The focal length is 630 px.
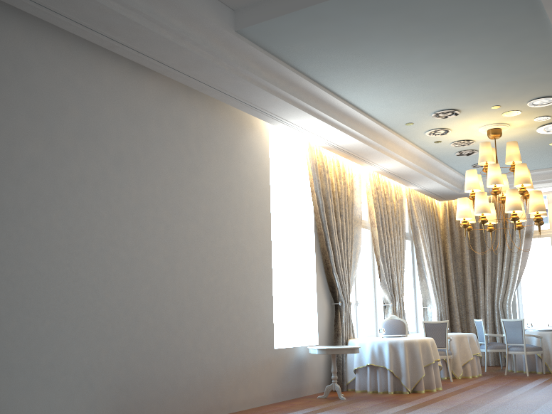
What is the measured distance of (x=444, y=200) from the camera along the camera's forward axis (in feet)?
52.7

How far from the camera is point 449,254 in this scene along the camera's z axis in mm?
15775

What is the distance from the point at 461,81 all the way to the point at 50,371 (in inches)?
249

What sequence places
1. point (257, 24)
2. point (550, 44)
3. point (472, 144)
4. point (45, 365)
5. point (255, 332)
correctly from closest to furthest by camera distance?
point (45, 365), point (257, 24), point (550, 44), point (255, 332), point (472, 144)

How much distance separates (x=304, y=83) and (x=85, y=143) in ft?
10.4

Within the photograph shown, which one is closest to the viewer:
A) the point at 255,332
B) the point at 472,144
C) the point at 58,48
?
the point at 58,48

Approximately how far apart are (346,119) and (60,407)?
598cm

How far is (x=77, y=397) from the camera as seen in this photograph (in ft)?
19.8

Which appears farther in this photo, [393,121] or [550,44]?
[393,121]

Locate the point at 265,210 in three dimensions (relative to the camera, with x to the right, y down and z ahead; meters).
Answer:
(-0.16, 0.06, 9.40)

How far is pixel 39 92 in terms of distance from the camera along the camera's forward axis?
6.11 m

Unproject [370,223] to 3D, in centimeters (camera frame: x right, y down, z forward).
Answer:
(188, 32, 1270)

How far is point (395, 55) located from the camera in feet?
25.4

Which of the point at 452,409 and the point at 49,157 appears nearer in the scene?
the point at 49,157

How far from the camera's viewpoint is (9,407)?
17.7 ft

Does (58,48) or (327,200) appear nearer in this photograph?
(58,48)

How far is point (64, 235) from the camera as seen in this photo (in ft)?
20.2

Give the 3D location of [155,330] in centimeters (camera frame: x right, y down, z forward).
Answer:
(-137, 140, 709)

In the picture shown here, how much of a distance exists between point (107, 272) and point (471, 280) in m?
11.0

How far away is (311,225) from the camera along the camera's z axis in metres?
10.7

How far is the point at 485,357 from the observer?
1346 cm

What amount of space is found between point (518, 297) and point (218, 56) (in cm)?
1107

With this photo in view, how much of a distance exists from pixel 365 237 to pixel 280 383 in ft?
15.8
